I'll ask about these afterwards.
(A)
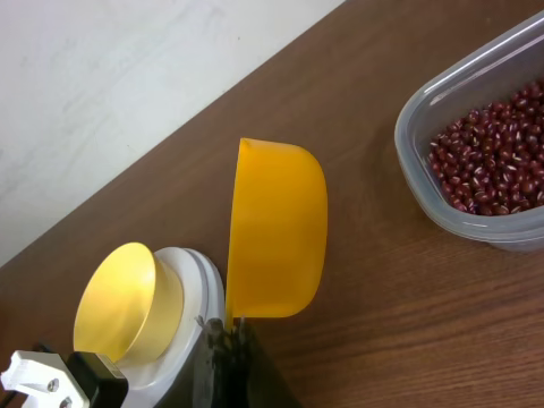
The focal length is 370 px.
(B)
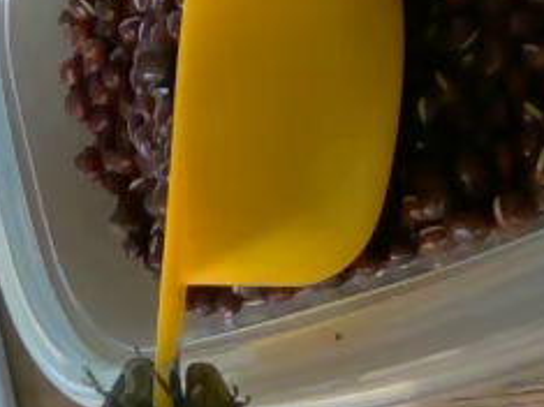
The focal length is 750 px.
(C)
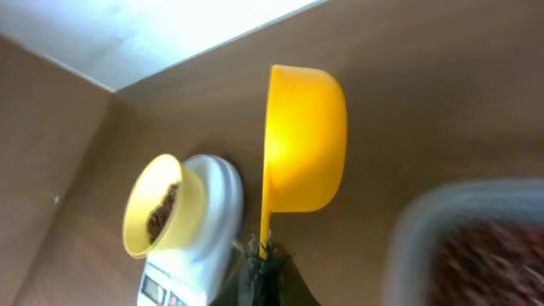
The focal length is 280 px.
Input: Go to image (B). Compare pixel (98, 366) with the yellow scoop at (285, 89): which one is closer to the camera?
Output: the yellow scoop at (285, 89)
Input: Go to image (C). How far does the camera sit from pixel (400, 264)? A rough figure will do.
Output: approx. 8 inches
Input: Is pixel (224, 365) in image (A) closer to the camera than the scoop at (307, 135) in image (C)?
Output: yep
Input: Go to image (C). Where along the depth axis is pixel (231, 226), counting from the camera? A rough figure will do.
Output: approx. 13 inches
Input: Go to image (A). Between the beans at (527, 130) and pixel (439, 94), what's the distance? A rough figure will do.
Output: approx. 2 inches
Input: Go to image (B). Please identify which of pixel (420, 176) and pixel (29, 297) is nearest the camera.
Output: pixel (420, 176)
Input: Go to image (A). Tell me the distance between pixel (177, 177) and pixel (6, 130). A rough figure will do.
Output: approx. 12 inches
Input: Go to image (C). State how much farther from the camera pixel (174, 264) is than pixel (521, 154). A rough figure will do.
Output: approx. 6 inches
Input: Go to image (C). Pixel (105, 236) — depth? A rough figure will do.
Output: approx. 23 inches
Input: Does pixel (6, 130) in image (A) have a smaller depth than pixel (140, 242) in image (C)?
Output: nope
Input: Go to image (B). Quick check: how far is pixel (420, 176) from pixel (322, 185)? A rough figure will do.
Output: approx. 1 inch
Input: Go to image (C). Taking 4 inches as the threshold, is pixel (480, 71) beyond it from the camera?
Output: yep
